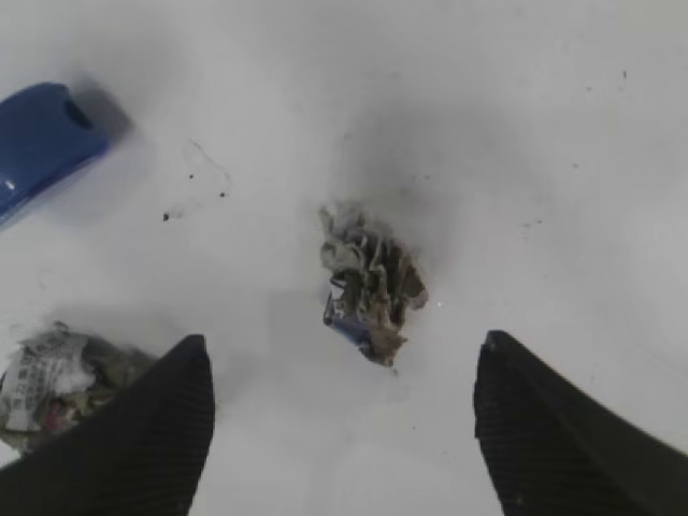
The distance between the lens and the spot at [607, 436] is 3 in.
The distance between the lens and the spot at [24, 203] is 5 in.
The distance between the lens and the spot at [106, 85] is 5 in.
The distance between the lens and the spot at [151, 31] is 5 in.
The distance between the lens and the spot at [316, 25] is 5 in.
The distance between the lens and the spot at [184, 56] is 5 in.
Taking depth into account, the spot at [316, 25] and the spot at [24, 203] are 3 in apart.
